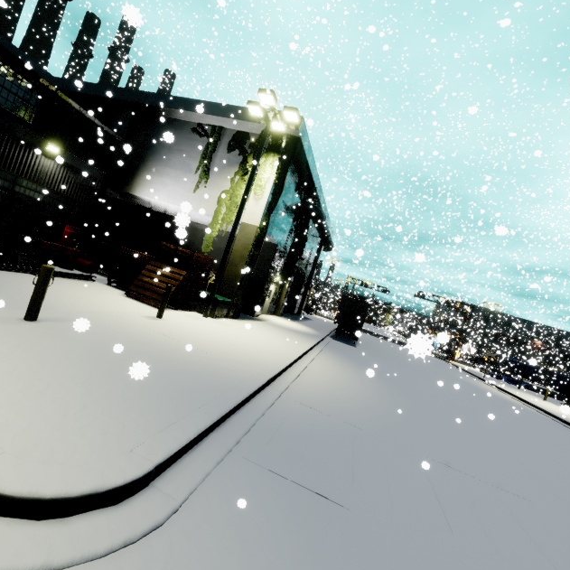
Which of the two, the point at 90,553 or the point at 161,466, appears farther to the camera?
the point at 161,466

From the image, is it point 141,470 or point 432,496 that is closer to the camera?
point 141,470

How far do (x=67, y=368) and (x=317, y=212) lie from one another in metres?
20.2

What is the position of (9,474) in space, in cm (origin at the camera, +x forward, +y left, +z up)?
(241, 229, -157)

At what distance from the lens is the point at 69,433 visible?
10.3ft

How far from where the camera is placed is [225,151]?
635 inches

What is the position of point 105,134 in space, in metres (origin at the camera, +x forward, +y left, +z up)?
(15.72, 9.78, 8.23)

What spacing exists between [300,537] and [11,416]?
334cm

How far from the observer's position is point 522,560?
3.88m

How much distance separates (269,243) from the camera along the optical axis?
61.4 feet

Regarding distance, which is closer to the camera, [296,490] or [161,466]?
[161,466]

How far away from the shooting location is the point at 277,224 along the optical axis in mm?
19193

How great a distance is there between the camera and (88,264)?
50.0 feet

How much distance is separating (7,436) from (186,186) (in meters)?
15.7

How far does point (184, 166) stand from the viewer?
16647mm

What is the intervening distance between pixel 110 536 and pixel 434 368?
96.6 ft

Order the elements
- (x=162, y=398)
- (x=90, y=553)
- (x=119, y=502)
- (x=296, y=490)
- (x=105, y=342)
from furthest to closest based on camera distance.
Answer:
(x=105, y=342)
(x=162, y=398)
(x=296, y=490)
(x=119, y=502)
(x=90, y=553)

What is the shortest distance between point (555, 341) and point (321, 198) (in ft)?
287

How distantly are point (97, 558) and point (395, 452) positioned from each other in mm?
5454

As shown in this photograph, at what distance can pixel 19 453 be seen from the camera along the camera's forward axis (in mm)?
2670

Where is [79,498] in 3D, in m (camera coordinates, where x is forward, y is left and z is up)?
(2.48, 1.75, -1.82)

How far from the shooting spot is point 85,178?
15.4 m

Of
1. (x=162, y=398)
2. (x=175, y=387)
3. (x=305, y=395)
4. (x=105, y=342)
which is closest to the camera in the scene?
(x=162, y=398)
